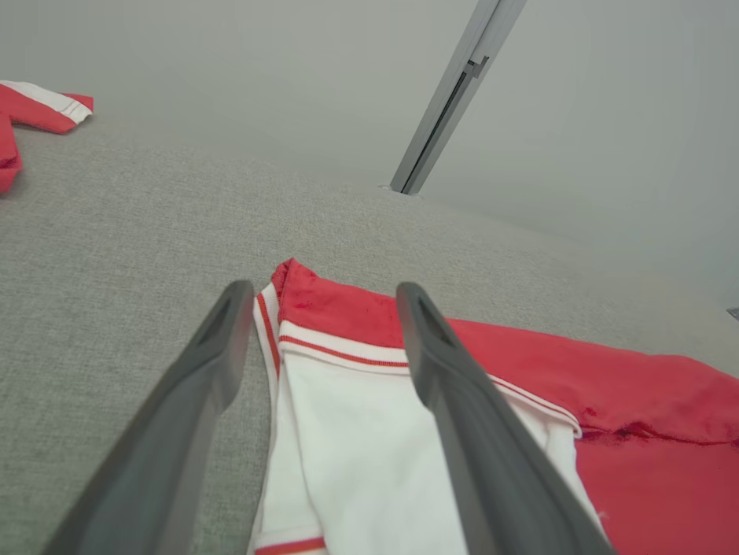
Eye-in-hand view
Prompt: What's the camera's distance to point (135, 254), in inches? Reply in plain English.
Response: In this image, the depth of point (135, 254) is roughly 8.4 in.

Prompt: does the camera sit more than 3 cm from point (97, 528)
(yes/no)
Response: yes

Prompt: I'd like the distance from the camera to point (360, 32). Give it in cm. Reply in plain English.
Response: Point (360, 32) is at a depth of 57.4 cm.

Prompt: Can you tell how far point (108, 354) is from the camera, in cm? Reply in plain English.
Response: Point (108, 354) is at a depth of 16.8 cm.

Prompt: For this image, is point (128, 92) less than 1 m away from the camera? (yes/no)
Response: yes

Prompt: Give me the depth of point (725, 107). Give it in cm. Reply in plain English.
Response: Along the camera's viewing axis, point (725, 107) is 73.5 cm out.

